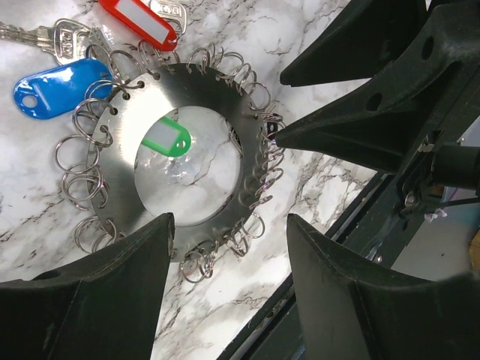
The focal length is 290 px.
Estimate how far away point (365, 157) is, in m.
0.183
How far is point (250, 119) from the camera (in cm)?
23.2
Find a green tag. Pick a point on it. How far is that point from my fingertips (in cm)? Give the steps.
Where the fingertips would meet: at (229, 220), depth ≈ 14.9 cm
Green tag: at (166, 138), depth ≈ 19.7 cm
Ahead = object depth − fingertip depth = 19.7 − 14.9 = 4.8 cm
Right of the fingertips ≈ -4.4 cm
Down from the fingertips ≈ -4.9 cm
Straight-line distance = √(ahead² + right² + down²) = √(4.8² + (-4.4)² + (-4.9)²) = 8.1 cm
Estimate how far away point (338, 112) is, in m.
0.154
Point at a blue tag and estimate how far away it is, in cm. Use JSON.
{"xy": [56, 88], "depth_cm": 15.3}
